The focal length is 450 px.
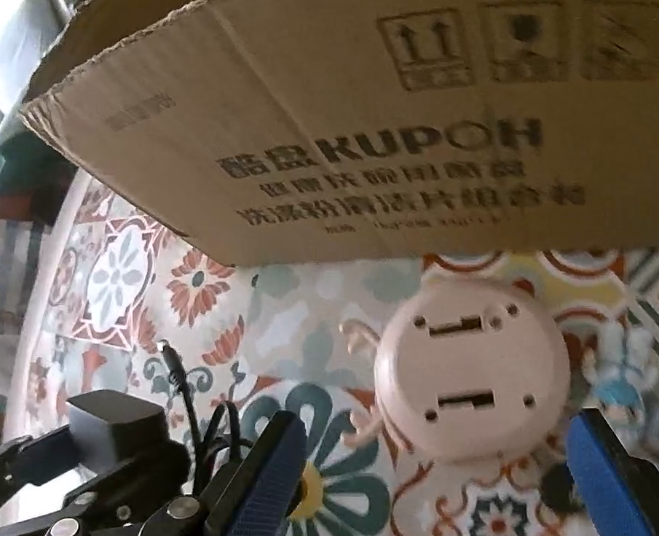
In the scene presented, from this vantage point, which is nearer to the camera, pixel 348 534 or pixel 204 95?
pixel 204 95

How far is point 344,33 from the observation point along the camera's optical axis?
0.092 meters

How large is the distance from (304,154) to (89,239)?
292 mm

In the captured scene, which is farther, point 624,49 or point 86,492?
point 86,492

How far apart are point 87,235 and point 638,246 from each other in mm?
395

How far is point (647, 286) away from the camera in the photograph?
15.4 centimetres

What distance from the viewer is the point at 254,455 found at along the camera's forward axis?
95 millimetres

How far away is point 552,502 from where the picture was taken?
5.33 inches

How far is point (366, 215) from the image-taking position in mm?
171

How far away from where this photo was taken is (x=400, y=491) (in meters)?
0.169

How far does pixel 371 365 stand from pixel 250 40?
14.4 cm

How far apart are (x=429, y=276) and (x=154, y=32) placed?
6.03 inches

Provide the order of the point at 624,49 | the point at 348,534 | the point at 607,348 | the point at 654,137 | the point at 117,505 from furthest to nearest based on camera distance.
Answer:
the point at 348,534, the point at 607,348, the point at 117,505, the point at 654,137, the point at 624,49

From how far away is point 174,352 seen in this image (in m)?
0.250

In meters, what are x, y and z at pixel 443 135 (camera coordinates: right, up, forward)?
(0.030, 0.037, 0.119)

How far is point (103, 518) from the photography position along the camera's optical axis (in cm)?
10.9

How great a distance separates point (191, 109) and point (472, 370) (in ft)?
0.397

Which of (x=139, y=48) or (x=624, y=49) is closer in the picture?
(x=624, y=49)

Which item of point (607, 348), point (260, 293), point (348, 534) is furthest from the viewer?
point (260, 293)

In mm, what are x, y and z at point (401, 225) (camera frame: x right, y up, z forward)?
(28, 17, 176)

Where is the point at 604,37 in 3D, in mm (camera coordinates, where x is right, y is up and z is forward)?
(54, 51, 73)

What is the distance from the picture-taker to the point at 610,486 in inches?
2.79

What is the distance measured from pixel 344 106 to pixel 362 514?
158mm
